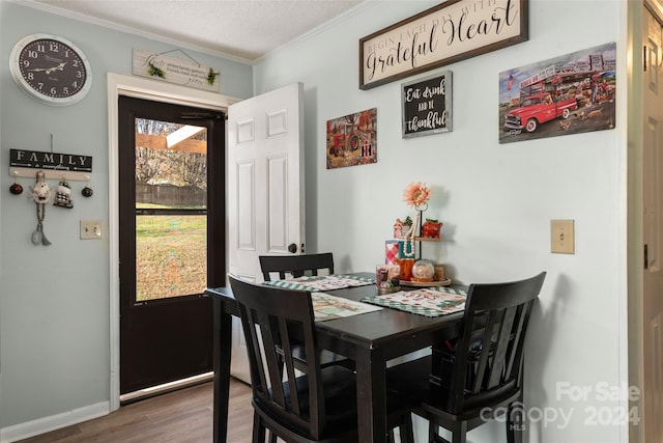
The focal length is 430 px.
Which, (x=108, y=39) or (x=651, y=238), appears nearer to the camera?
(x=651, y=238)

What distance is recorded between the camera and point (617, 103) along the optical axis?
57.2 inches

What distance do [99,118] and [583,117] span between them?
2.48 meters

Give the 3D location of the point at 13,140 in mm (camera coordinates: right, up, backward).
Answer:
(-1658, 422, -2252)

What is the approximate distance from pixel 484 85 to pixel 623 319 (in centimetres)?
103

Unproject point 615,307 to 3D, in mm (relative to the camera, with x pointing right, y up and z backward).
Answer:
(969, -293, -1469)

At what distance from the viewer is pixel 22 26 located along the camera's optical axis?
2.29 meters

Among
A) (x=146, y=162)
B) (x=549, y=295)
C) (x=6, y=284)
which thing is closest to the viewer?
(x=549, y=295)

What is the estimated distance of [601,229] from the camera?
150cm

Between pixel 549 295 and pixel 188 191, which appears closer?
pixel 549 295

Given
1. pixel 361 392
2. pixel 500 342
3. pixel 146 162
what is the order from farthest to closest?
1. pixel 146 162
2. pixel 500 342
3. pixel 361 392

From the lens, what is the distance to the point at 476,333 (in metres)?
1.51

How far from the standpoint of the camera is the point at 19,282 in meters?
2.29

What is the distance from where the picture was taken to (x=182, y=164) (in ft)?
9.90

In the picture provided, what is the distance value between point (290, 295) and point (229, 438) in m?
1.49

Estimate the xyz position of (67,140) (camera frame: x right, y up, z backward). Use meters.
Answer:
(-1.48, 0.45, -2.42)

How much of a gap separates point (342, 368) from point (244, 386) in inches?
59.3

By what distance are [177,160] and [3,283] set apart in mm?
1236

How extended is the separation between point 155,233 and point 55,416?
3.85ft

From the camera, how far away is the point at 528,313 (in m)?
1.49

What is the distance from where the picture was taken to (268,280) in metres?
2.15

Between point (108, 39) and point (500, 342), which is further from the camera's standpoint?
point (108, 39)

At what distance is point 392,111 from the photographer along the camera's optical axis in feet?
7.22
